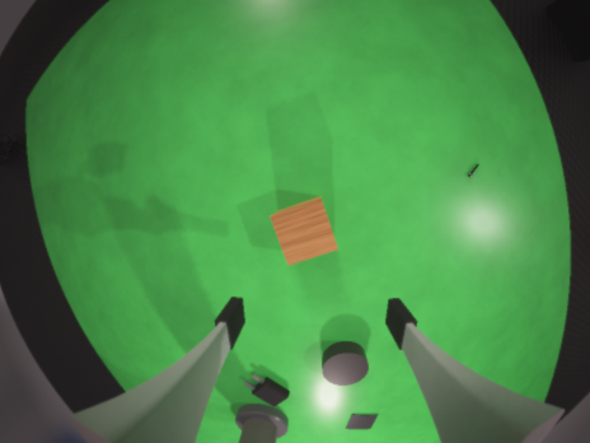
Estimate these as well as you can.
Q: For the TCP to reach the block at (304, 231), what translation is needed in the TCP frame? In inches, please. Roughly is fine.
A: left: 0 in; up: 1 in; forward: 4 in
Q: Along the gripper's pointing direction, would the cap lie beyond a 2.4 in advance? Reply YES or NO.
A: YES
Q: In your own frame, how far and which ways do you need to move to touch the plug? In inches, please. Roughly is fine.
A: left: 2 in; down: 8 in; forward: 5 in
